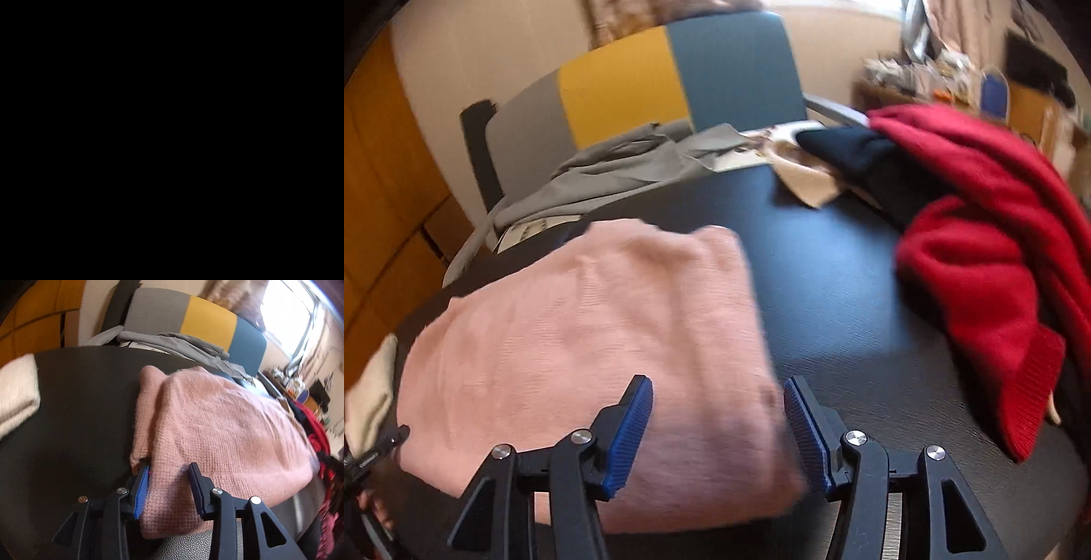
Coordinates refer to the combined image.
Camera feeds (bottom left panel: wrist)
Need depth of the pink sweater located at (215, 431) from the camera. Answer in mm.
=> 155 millimetres
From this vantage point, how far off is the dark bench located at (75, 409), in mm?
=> 162 millimetres
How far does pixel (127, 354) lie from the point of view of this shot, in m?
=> 0.321 metres
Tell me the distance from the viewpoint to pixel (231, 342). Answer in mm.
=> 731 millimetres
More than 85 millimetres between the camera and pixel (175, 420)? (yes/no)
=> Yes
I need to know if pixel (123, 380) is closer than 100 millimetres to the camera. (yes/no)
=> No
